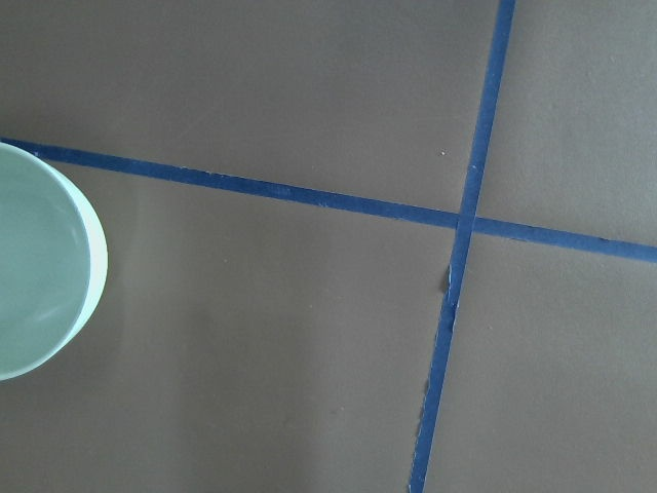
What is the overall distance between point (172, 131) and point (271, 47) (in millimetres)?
85

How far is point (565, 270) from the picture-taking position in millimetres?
307

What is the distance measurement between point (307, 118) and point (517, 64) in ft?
0.455

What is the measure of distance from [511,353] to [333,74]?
216 millimetres

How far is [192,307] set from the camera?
0.320 metres

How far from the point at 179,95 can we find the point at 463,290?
22.7 centimetres

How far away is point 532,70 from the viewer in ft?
0.991

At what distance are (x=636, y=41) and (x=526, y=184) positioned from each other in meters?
0.113

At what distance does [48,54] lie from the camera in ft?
1.034

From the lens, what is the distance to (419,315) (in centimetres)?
31.3

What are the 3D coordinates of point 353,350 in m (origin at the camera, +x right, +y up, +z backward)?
(0.016, -0.070, -0.316)

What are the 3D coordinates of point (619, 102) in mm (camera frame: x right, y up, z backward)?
(184, 91, -301)

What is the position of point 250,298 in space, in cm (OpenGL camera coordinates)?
(-5.3, -3.6, -31.7)

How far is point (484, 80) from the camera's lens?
0.304 m

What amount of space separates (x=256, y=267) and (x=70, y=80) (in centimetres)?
17.6

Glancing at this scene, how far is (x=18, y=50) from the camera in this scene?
31.6 centimetres

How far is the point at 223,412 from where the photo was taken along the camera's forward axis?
32.2cm

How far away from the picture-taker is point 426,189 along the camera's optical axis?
30.9 cm
